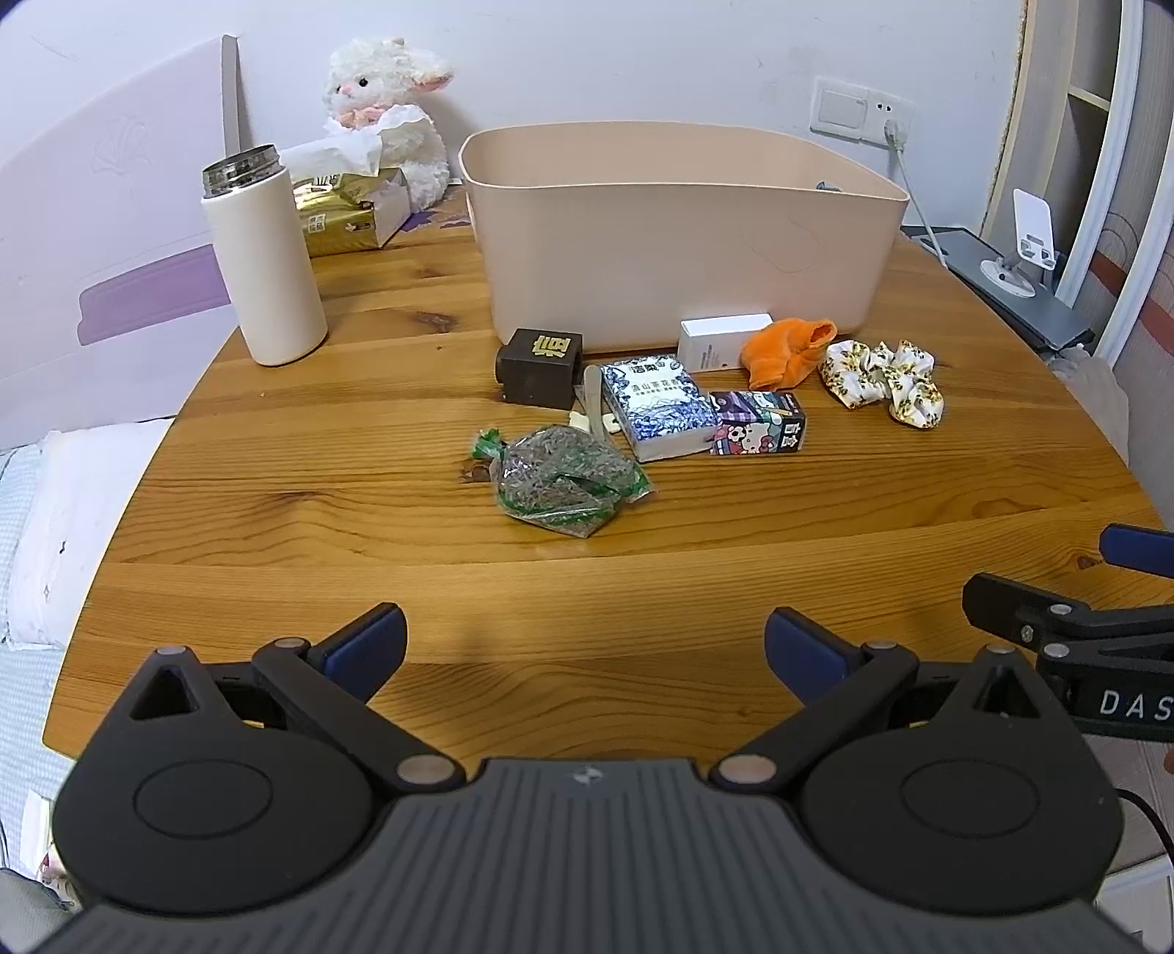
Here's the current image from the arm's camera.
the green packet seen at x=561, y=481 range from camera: 8.9 inches
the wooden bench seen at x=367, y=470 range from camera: 10.4 inches
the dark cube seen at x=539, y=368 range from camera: 11.0 inches
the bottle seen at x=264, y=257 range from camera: 10.9 inches
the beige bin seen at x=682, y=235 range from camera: 10.4 inches
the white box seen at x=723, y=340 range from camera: 12.0 inches
